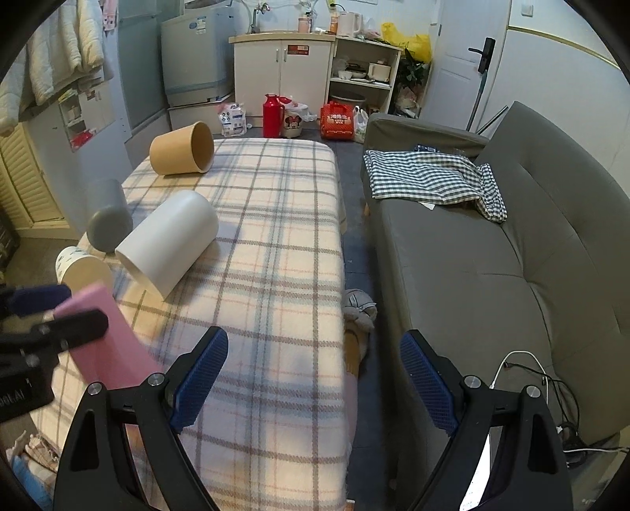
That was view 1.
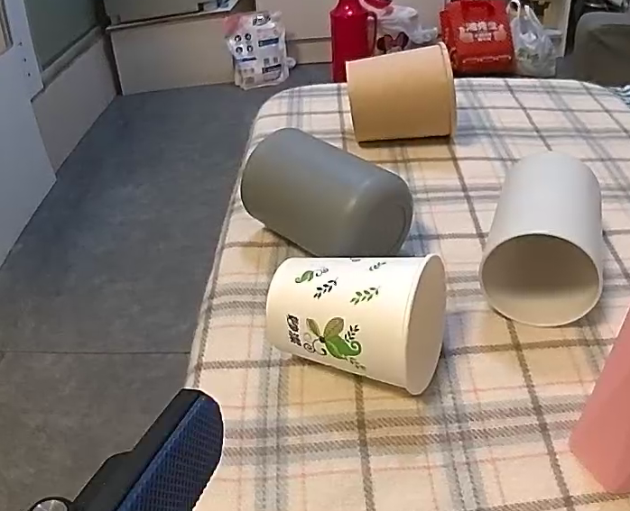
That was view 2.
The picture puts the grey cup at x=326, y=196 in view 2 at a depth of 33.4 centimetres.
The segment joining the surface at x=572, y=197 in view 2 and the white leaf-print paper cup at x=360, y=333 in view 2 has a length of 15.2 centimetres.
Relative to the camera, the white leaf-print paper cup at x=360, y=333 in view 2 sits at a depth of 26.0 centimetres.
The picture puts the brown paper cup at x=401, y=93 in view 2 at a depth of 44.1 centimetres.
